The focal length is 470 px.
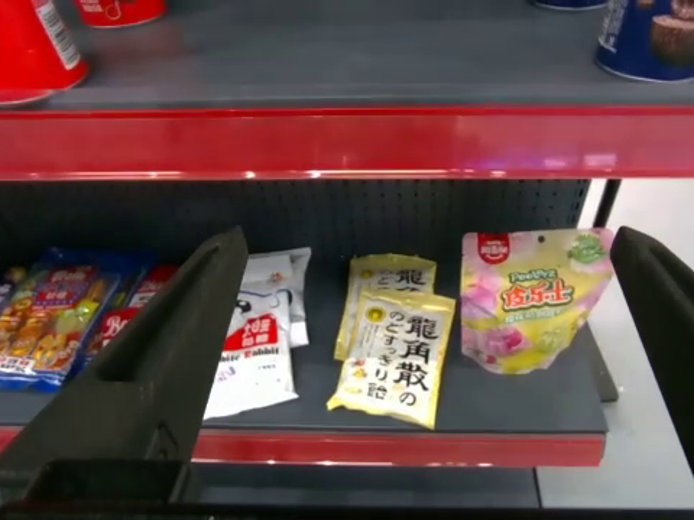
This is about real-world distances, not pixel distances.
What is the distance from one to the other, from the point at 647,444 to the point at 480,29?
1.093 m

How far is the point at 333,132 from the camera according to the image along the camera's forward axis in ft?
0.878

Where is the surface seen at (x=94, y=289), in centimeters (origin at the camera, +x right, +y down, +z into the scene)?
(-36.8, 4.4, 74.4)

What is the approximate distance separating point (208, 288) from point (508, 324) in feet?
1.651

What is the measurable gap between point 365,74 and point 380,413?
41.3 cm

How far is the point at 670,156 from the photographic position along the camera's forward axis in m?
0.252

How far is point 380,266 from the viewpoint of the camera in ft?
2.416

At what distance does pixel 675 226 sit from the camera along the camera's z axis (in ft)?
4.832

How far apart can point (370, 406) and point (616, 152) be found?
1.371 feet

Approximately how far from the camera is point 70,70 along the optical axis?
0.304 meters

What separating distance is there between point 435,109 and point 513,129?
0.044 meters

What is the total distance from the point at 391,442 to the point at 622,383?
0.857 meters

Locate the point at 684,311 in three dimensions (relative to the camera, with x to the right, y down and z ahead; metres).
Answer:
(0.067, 0.010, 0.089)

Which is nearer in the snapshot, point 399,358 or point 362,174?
point 362,174

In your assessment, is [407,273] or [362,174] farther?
[407,273]

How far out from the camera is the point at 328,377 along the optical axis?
627mm

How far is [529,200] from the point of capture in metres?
0.676

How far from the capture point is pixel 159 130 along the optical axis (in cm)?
27.9

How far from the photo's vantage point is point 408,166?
0.269m

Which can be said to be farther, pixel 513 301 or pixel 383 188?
pixel 383 188

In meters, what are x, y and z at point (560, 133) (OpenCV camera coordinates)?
(0.118, -0.070, 0.254)

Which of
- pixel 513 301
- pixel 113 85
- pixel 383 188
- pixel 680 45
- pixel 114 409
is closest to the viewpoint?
pixel 114 409

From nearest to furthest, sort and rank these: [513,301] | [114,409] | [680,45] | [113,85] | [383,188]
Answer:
[114,409] → [680,45] → [113,85] → [513,301] → [383,188]
